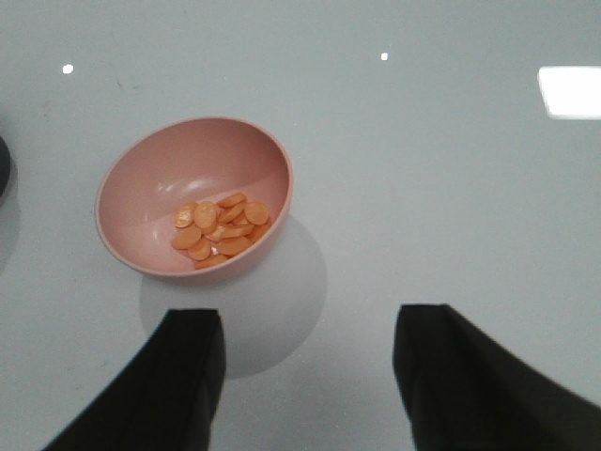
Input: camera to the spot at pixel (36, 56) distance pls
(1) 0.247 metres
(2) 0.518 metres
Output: 2
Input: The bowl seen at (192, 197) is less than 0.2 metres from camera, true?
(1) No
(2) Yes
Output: 1
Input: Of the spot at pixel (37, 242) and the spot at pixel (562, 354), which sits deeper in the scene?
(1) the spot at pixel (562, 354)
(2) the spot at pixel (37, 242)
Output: 2
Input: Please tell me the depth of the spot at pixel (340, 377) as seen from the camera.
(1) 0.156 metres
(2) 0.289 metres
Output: 2
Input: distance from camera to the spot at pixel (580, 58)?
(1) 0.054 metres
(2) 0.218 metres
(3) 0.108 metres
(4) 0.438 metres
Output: 4
